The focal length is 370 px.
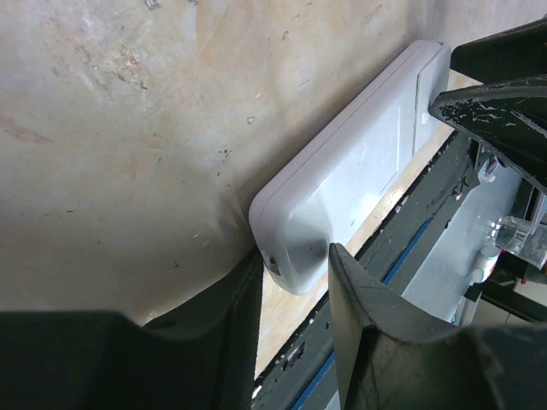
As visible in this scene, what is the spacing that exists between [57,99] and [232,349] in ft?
0.205

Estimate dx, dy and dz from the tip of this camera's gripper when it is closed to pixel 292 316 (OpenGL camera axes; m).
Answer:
(0.001, -0.041, -0.052)

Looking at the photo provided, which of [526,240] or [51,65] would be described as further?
[526,240]

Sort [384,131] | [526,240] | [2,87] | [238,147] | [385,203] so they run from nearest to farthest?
[2,87] → [238,147] → [384,131] → [385,203] → [526,240]

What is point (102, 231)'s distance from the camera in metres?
0.098

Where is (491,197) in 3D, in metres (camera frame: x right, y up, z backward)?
(0.319, 0.011, -0.517)

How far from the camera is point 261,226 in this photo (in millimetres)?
124

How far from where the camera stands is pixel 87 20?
0.252 ft

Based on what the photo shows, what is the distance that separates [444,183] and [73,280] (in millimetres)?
295

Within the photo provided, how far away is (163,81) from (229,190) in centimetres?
4.3

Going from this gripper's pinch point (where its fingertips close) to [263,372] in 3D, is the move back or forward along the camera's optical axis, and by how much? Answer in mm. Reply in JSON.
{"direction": "forward", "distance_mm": 52}

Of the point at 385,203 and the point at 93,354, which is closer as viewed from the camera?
the point at 93,354

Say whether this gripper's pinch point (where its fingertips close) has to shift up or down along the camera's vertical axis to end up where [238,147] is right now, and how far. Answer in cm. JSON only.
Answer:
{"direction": "up", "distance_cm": 3.8}

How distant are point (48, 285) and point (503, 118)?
0.602ft

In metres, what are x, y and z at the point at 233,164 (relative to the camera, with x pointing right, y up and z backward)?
(-0.013, 0.013, -0.123)

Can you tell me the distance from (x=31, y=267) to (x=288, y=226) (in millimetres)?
71

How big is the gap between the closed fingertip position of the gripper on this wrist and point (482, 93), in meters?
0.109

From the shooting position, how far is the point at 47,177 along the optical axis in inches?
3.27

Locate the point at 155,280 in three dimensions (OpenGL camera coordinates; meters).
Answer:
(-0.037, -0.024, -0.118)

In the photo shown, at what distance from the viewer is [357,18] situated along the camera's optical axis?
5.55 inches

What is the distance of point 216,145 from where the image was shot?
0.376 ft

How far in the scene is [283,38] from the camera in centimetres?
11.7

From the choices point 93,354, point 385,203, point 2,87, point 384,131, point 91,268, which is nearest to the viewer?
point 93,354

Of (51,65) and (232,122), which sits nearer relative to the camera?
(51,65)

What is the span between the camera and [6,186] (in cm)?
7.8

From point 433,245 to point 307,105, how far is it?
0.901ft

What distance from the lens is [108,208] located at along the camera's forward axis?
9.7cm
